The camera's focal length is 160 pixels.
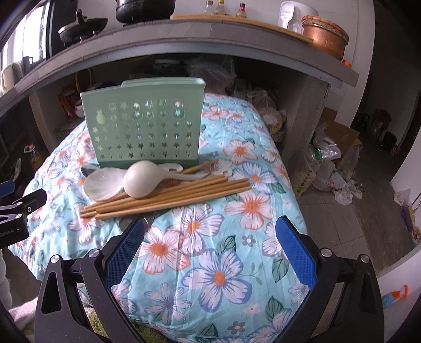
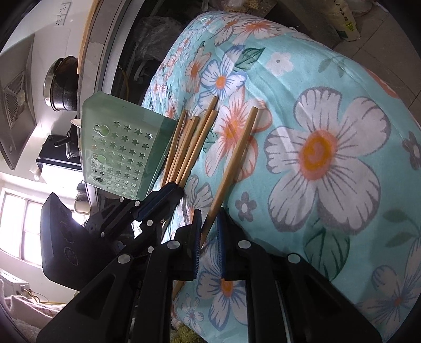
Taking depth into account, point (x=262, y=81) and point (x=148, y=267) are 0.119 metres apart.
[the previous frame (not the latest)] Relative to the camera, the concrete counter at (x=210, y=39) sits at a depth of 0.351 metres.
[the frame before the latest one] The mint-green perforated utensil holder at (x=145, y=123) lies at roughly 0.208 metres from the camera.
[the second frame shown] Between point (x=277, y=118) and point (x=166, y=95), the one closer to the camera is point (x=277, y=118).
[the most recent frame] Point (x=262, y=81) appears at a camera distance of 0.085 metres.
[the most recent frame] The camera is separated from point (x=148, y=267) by 0.061 metres.
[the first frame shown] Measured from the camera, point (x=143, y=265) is 0.152 metres away.
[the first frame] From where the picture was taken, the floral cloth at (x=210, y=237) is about 0.189 metres away.
